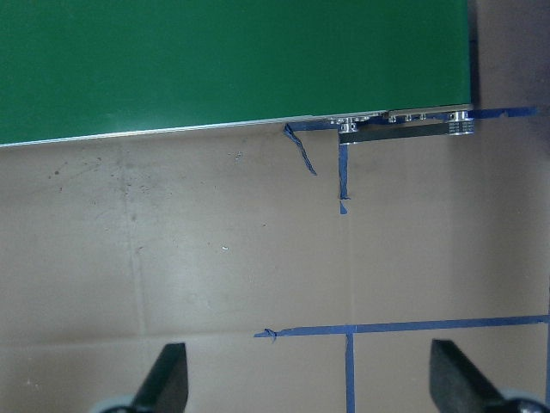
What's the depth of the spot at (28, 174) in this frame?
roughly 46.2 cm
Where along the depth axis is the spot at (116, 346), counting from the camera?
roughly 48.5 cm
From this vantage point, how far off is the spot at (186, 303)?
roughly 47.6 cm
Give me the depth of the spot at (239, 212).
roughly 46.1 cm
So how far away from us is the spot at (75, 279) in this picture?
roughly 47.6 cm
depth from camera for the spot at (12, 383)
roughly 49.4 cm
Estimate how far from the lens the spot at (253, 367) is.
roughly 48.4 cm
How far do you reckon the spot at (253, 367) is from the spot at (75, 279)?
roughly 23.8 cm
